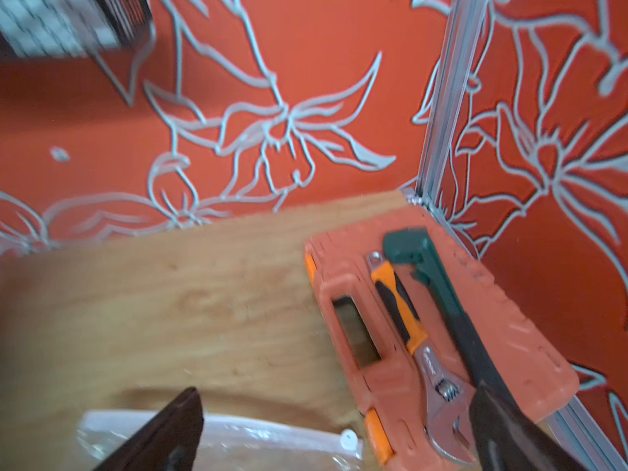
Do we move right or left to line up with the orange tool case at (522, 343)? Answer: right
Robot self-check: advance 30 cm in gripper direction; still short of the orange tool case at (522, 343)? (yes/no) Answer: no
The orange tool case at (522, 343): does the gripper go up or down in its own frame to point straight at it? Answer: down
